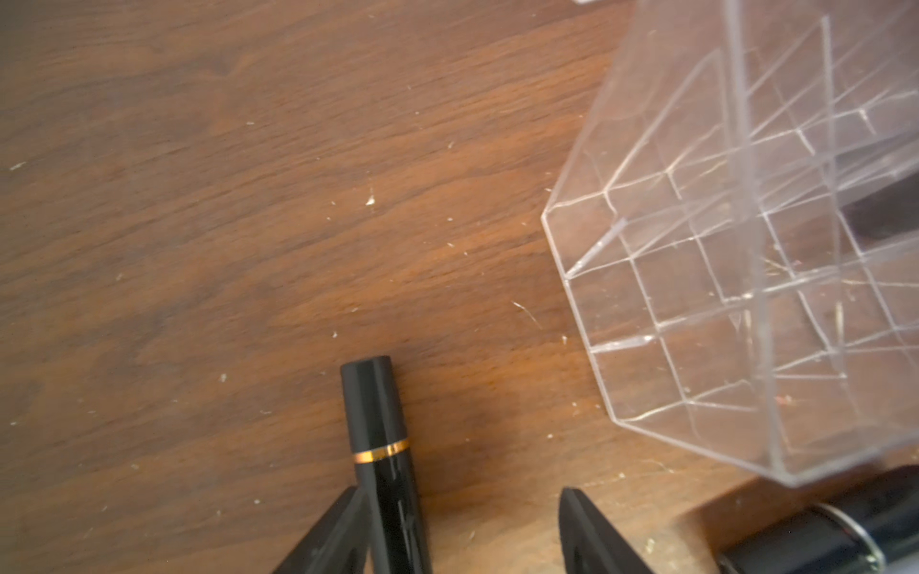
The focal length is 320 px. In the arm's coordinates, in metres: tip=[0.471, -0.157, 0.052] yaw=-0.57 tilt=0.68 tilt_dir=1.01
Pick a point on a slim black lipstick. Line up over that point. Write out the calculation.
Slim black lipstick: pixel (378, 433)
Going straight down, the gripper lands at: (461, 467)
Gap right in the image ≈ -0.029 m
Gap up in the image ≈ 0.015 m
Image right, in the arm's axes = (cos(yaw), sin(yaw)) = (cos(-0.57), sin(-0.57)) = (0.842, -0.540)
Image up, in the arm's axes = (-sin(yaw), cos(yaw)) = (0.540, 0.842)
Move = gap right × image right + gap up × image up = -0.029 × (0.842, -0.540) + 0.015 × (0.540, 0.842) = (-0.016, 0.028) m
New position = tip + move = (0.471, -0.157) + (-0.016, 0.028) = (0.455, -0.129) m
Length of the move = √((-0.016)² + 0.028²) = 0.032 m
Lined up to begin with (within 0.02 m)? 0.032 ≥ 0.02, so no
